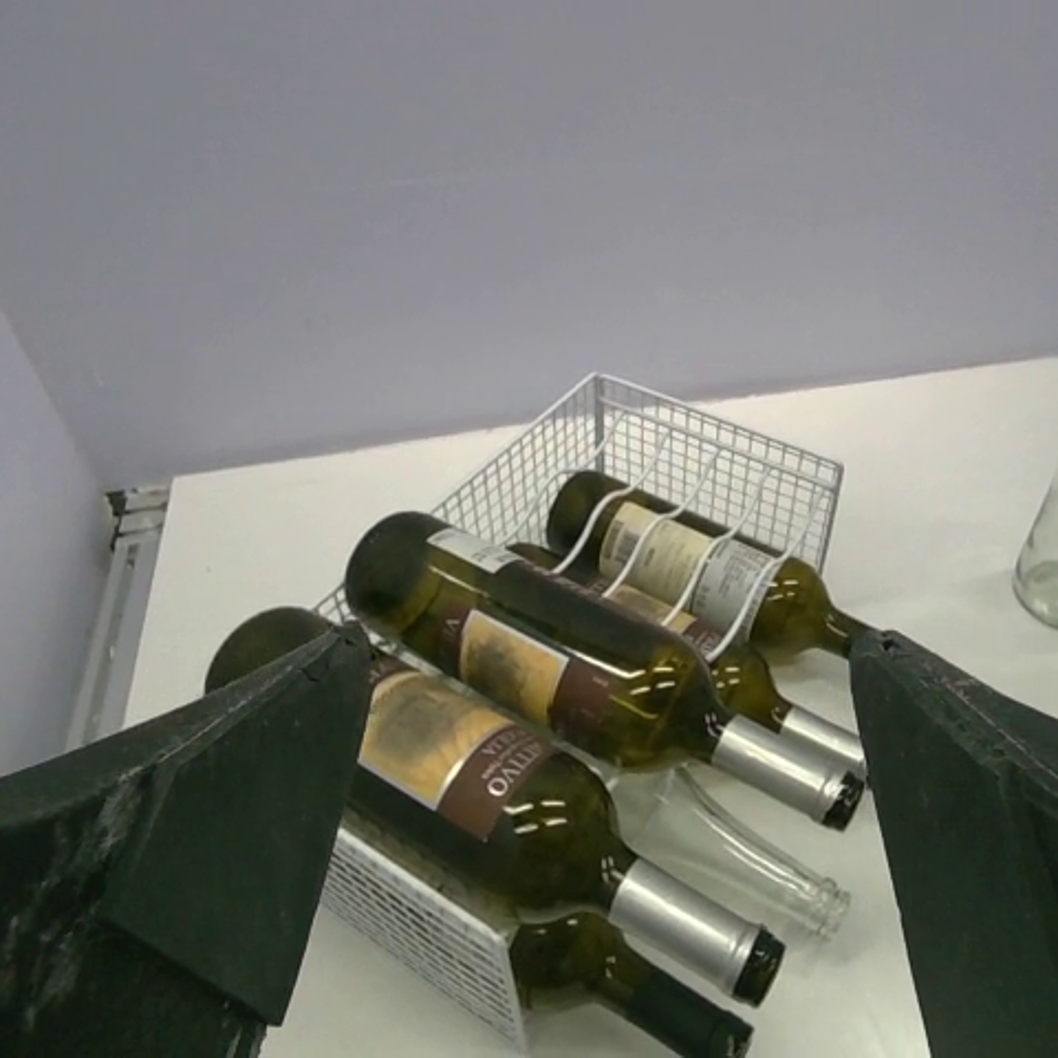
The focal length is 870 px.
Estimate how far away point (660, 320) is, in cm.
82.0
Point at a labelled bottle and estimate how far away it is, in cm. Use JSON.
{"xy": [746, 684], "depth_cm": 54.1}
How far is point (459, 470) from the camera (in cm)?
79.7
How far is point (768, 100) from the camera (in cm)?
70.6
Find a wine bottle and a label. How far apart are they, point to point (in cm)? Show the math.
Wine bottle: pixel (466, 783), depth ≈ 35.7 cm
Label: pixel (441, 748), depth ≈ 36.8 cm
Offset in the image plane ≈ 1.7 cm
Depth offset = 36.8 - 35.7 = 1.1 cm
Distance = √(offset in the image plane² + depth offset²) = √(1.7² + 1.1²) = 2.0 cm
